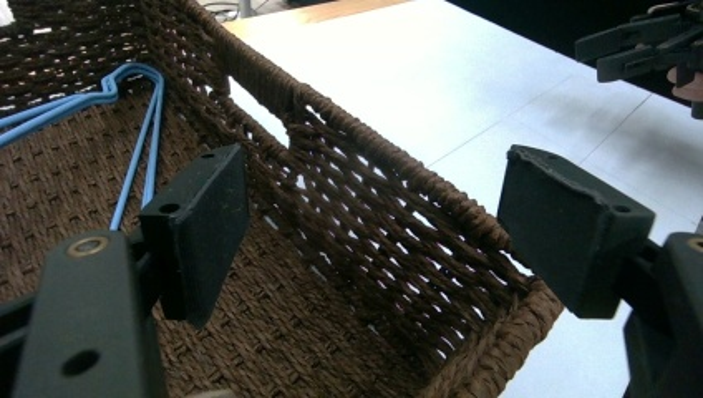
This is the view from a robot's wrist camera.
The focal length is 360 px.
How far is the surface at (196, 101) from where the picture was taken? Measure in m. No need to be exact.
~0.28 meters.
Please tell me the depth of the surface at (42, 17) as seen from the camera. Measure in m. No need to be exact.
~0.27 meters.
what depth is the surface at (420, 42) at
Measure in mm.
~519 millimeters.
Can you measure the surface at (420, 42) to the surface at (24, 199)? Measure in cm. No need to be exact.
~48 centimeters.
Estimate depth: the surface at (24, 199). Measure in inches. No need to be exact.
~10 inches.
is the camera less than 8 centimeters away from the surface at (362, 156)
No.
